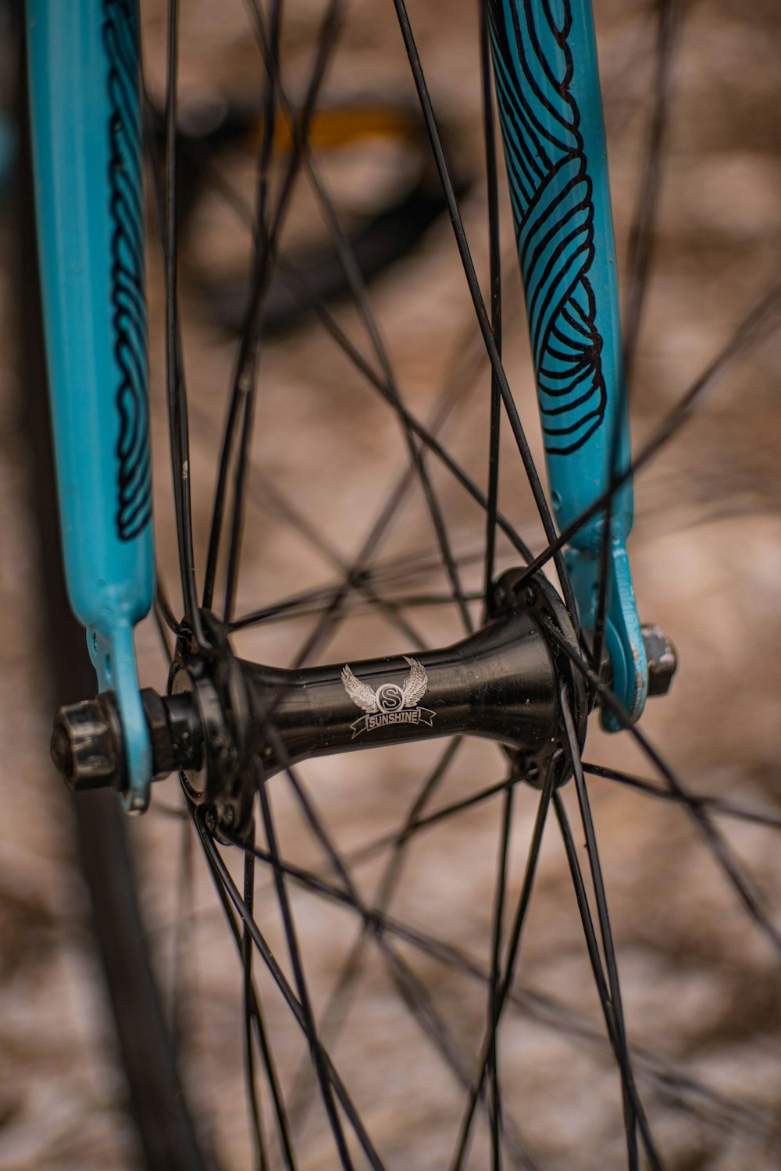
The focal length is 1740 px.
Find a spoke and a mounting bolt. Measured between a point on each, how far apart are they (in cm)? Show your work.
Spoke: pixel (300, 978), depth: about 36.4 cm
Mounting bolt: pixel (88, 746), depth: about 36.5 cm
Difference across the image: about 6.6 cm
Depth difference = 36.5 - 36.4 = 0.1 cm
Total distance = sqrt(difference across the image^2 + depth difference^2) = sqrt(6.6^2 + 0.1^2) = 6.6 cm
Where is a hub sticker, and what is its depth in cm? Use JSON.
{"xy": [389, 699], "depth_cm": 37.0}
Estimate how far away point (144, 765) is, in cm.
36.4
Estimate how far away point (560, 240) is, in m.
0.38
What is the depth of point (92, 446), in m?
0.41
